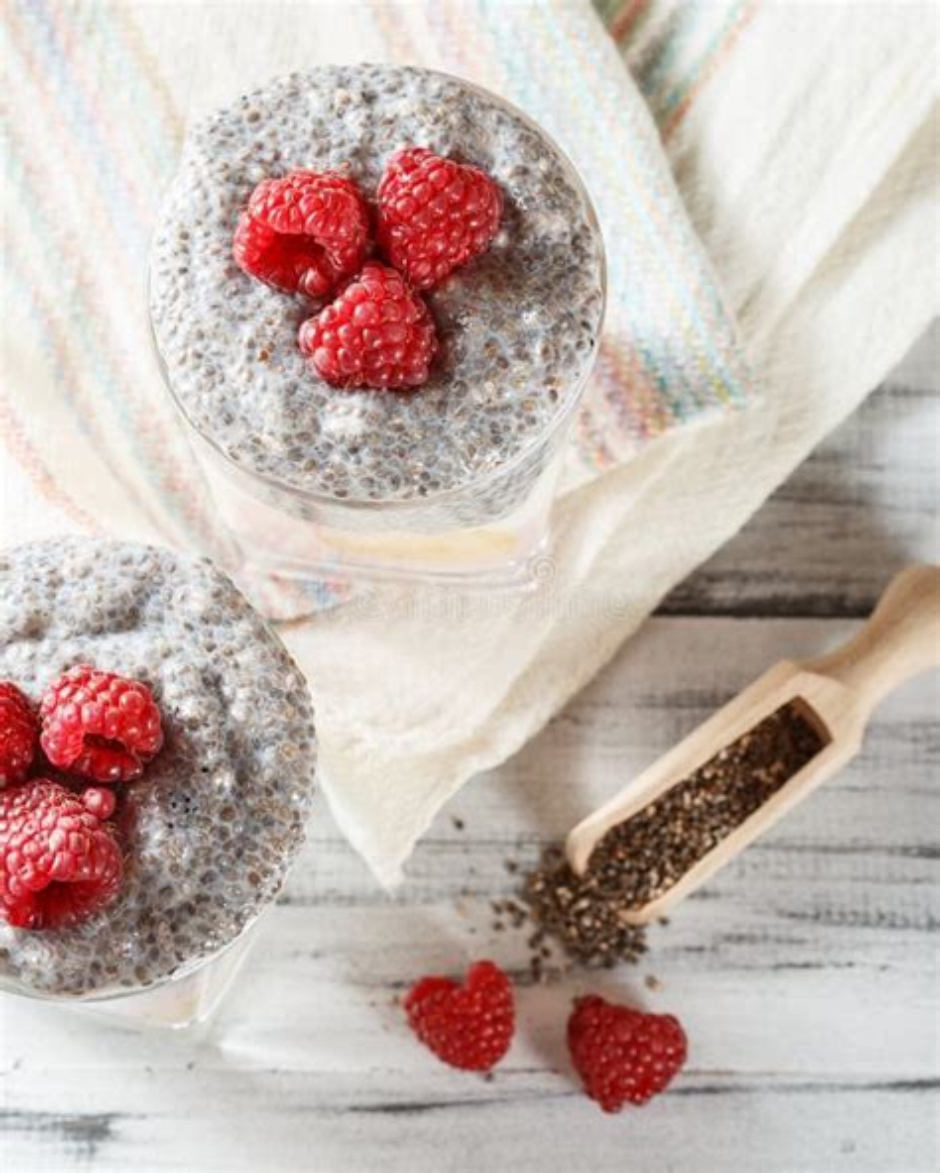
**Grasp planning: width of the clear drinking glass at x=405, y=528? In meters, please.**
0.070m, roughly.

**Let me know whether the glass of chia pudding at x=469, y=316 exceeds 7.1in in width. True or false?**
false

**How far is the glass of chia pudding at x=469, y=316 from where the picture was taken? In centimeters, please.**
That's 42.4cm.

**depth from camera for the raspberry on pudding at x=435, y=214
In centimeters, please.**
I'd say 41.1cm.

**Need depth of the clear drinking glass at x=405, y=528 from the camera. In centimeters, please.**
Depth: 46.9cm.

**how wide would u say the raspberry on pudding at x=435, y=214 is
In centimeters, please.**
I'd put it at 2.2cm.

